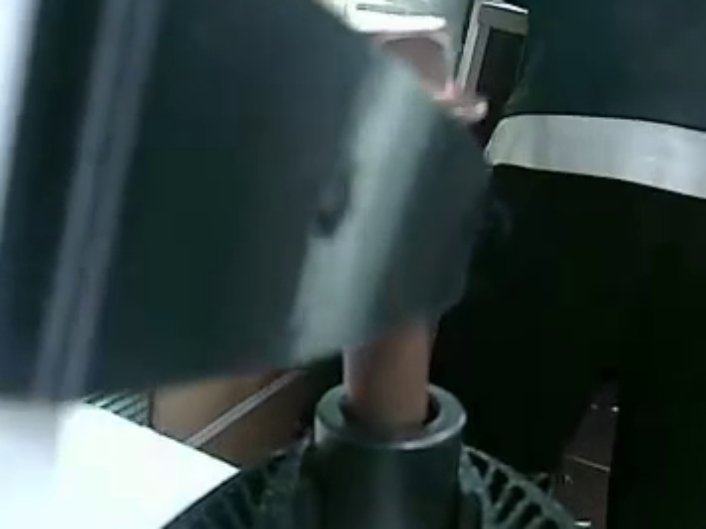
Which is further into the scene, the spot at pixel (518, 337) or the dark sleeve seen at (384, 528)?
The spot at pixel (518, 337)

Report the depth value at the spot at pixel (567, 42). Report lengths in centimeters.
Approx. 73.1 centimeters

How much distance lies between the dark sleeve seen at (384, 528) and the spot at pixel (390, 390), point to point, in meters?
Approx. 0.021 meters

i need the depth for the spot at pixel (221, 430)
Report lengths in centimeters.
Approx. 138.7 centimeters

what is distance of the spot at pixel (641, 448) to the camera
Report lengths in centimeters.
Approx. 83.2 centimeters

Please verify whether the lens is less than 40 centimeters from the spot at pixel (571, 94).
No

